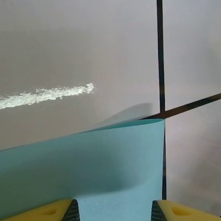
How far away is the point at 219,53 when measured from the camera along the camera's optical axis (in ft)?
0.478

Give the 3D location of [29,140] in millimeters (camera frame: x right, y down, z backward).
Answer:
(-27, 10, -78)

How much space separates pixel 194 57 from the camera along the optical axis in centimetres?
13.0

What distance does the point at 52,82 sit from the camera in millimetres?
81

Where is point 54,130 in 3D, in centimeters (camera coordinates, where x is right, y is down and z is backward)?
(-2.0, 0.7, -8.3)

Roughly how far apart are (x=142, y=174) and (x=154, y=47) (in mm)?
60

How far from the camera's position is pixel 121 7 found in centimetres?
9.5

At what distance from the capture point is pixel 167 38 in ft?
0.374

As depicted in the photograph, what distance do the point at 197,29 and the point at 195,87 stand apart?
31 millimetres

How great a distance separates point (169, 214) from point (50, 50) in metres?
0.066

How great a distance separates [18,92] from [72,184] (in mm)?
40

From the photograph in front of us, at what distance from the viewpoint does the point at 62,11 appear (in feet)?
0.262

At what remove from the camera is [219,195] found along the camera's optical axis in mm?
175

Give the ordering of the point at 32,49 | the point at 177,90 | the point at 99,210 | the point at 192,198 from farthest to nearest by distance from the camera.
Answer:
the point at 192,198
the point at 177,90
the point at 99,210
the point at 32,49

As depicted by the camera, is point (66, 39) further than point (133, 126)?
No

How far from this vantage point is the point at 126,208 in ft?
0.364
